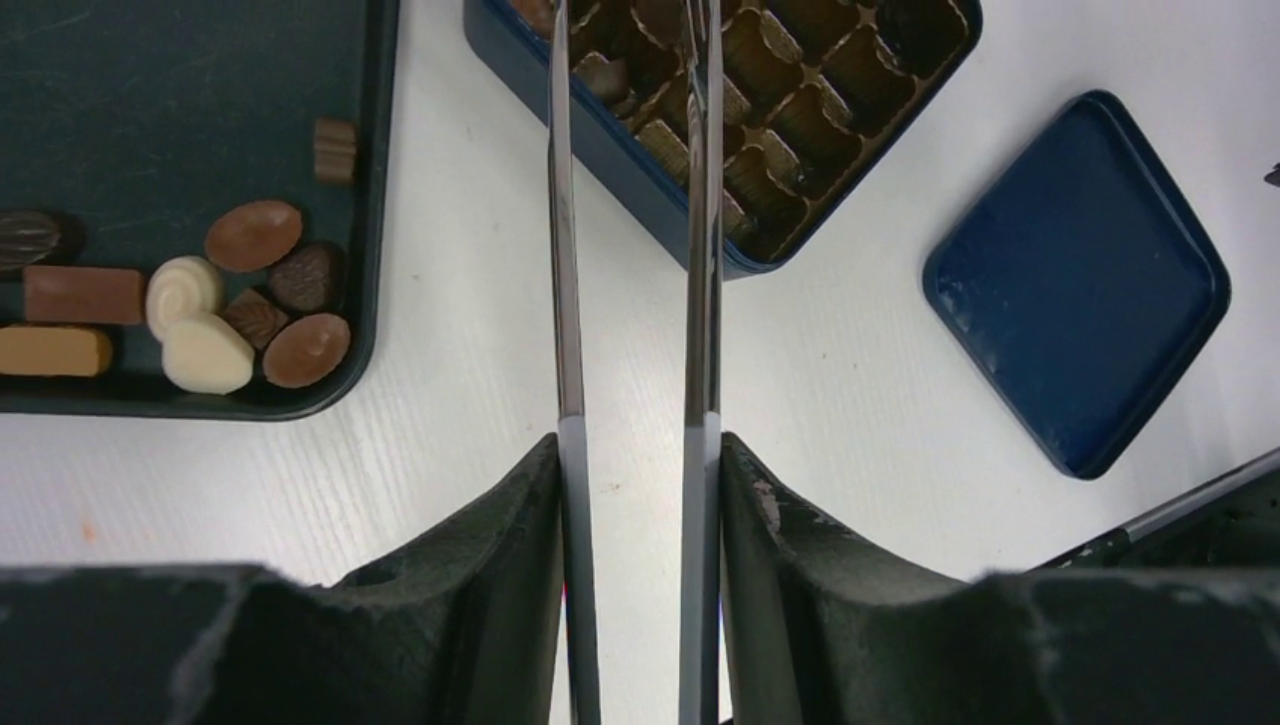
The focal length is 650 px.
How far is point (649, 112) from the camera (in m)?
0.29
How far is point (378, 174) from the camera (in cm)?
26.8
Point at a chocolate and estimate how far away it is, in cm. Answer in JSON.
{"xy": [255, 233], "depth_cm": 26.1}
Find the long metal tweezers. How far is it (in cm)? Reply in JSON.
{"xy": [580, 577], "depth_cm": 12.5}
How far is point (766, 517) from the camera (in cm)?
9.5
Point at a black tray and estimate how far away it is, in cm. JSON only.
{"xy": [166, 94], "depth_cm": 26.4}
